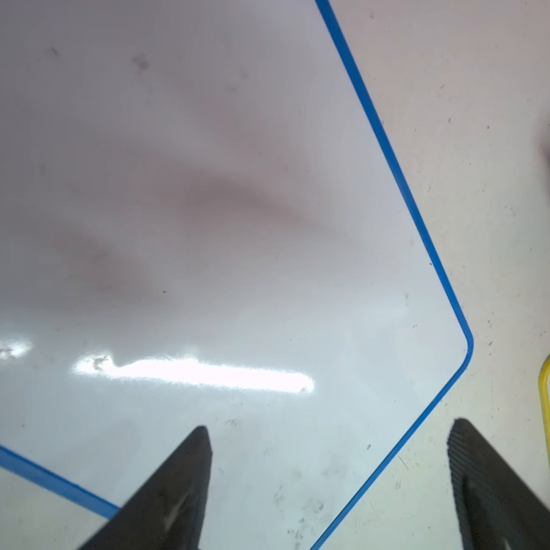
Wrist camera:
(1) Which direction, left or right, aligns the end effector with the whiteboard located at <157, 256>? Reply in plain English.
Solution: Horizontally, the whiteboard located at <157, 256> is offset from the gripper to the left.
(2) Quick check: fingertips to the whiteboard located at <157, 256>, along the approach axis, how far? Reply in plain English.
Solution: The axial distance from the jaws to the whiteboard located at <157, 256> is 5.6 centimeters.
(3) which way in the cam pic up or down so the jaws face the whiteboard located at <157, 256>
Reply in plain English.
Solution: To face the whiteboard located at <157, 256> head-on, the arm should shift in its camera frame up.
